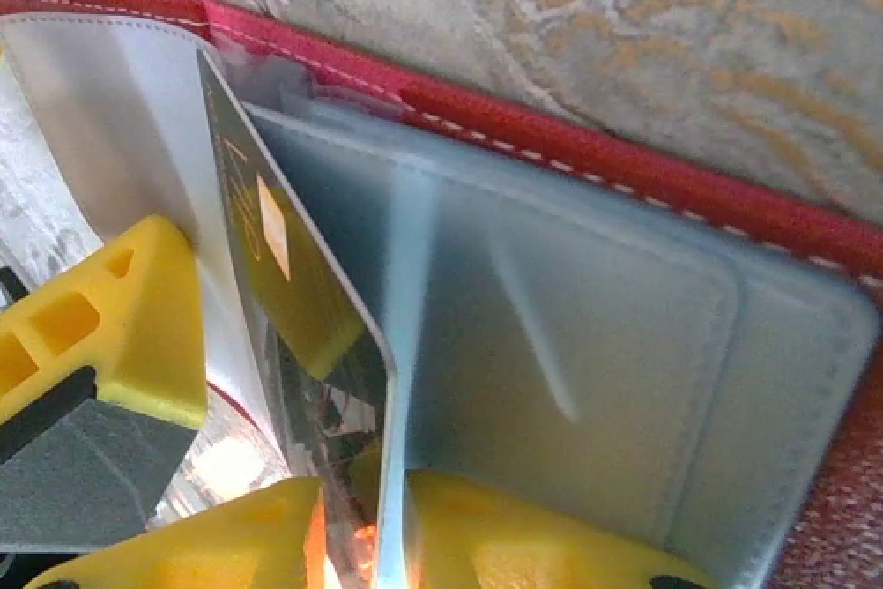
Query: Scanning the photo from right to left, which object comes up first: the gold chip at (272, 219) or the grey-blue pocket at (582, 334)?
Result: The grey-blue pocket.
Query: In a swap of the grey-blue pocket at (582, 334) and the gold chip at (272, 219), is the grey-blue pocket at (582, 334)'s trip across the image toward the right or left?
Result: Left.
